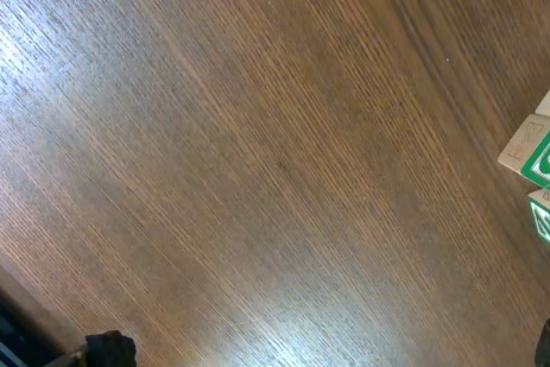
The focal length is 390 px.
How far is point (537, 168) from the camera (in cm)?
19.0
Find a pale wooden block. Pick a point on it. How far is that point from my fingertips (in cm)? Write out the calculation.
Where the fingertips would meet: pixel (319, 351), depth ≈ 9.5 cm
Pale wooden block: pixel (535, 126), depth ≈ 19.9 cm
Ahead = object depth - fingertip depth = 19.9 - 9.5 = 10.4 cm
Right of the fingertips ≈ 11.1 cm
Down from the fingertips ≈ -8.0 cm
Total distance = sqrt(ahead^2 + right^2 + down^2) = sqrt(10.4^2 + 11.1^2 + (-8.0)^2) = 17.2 cm
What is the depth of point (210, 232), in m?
0.247
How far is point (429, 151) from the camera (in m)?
0.220
